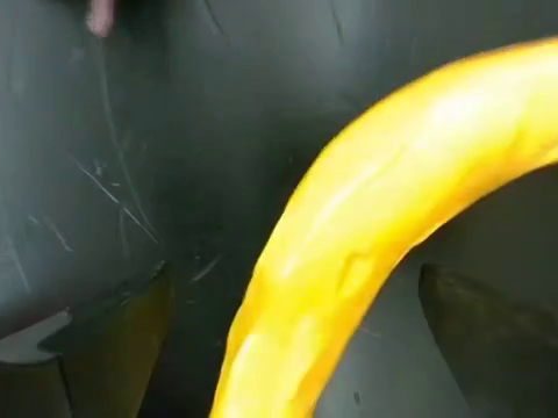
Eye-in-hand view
> Along the viewing direction, how far away is the point at (185, 127)?
11.8 cm
> From the camera's point of view, is the point at (352, 236) more than 4.6 cm away?
Yep
> camera to the point at (201, 36) longer than camera to the point at (131, 302)?
Yep
> Along the viewing direction, how far away is the point at (127, 143)?
12.0 cm
> depth from camera for the point at (11, 78)
11.6 cm
> I want to know how far the point at (171, 135) is from the camera.
11.9 cm
> How far apart are the point at (201, 36) and the point at (11, 78) in real space, point to point?
6.3 cm
> Straight-line distance, the point at (127, 143) to the point at (185, 127)?
2.0 cm
